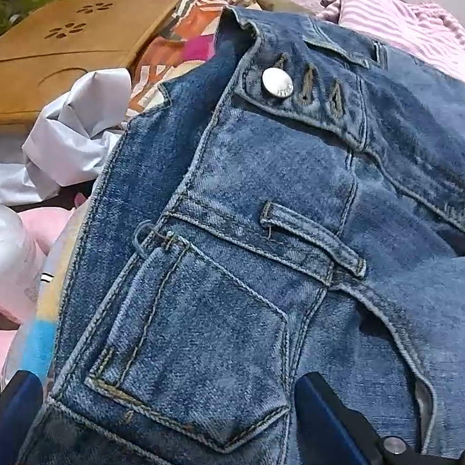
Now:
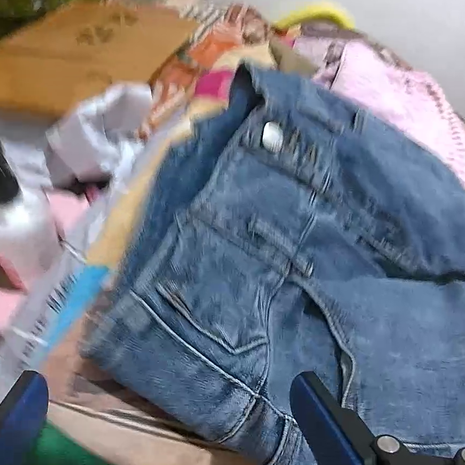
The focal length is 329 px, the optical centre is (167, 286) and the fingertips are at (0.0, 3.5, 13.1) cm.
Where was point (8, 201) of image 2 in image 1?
out of view
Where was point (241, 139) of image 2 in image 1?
[232, 90]
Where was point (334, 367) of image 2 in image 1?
[407, 406]
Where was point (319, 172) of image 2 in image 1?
[353, 121]
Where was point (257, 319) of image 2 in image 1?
[274, 376]
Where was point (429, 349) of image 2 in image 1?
out of view
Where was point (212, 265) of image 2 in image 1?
[198, 304]
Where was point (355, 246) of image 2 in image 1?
[416, 219]
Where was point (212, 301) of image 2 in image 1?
[194, 370]
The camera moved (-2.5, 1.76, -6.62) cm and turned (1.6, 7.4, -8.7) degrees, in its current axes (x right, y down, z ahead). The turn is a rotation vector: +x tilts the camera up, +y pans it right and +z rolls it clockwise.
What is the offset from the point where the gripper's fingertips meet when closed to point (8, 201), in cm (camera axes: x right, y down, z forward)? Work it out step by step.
Same point in image 1: out of view, so can't triangulate
Estimated depth ~ 25.6 cm
Right of the camera ~ -13.8 cm
Down from the camera ~ -7.4 cm
Offset = (right, down, depth) - fingertips = (-13.8, -7.4, 25.6) - (0.0, 3.5, 13.1) = (-13.8, -10.9, 12.5) cm
Would closing now pinch that exact spot? no
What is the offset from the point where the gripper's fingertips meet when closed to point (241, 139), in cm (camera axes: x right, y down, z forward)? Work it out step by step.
Same point in image 1: (232, 90)
Lens distortion: too large to triangulate
Estimated depth ~ 20.7 cm
Right of the camera ~ 5.1 cm
Down from the camera ~ -10.1 cm
Offset = (right, down, depth) - fingertips = (5.1, -10.1, 20.7) - (0.0, 3.5, 13.1) = (5.1, -13.6, 7.6) cm
Would closing now pinch that exact spot? no
